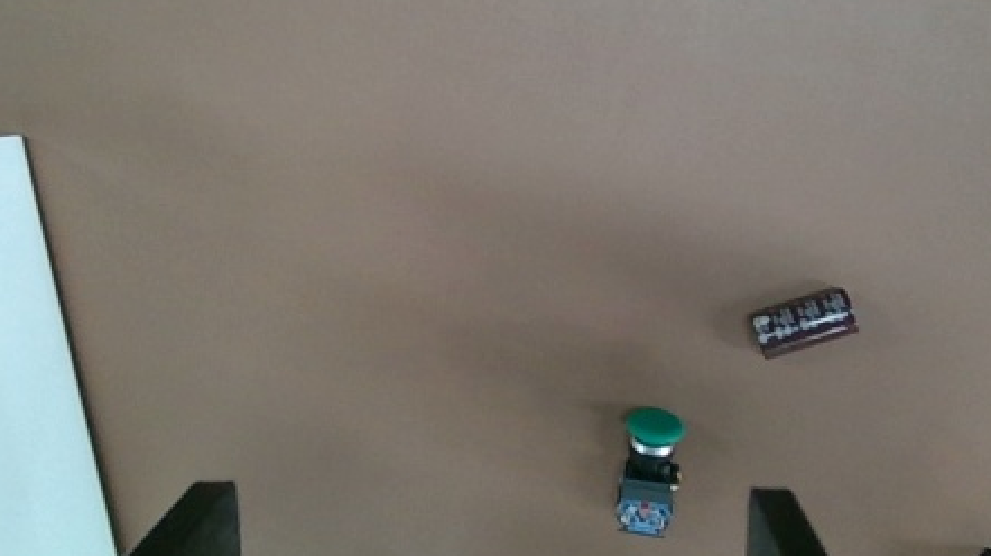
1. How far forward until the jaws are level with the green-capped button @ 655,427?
390 mm
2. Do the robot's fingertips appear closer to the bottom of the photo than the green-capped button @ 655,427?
yes
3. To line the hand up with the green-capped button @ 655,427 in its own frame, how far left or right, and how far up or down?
right by 78 mm, then down by 139 mm
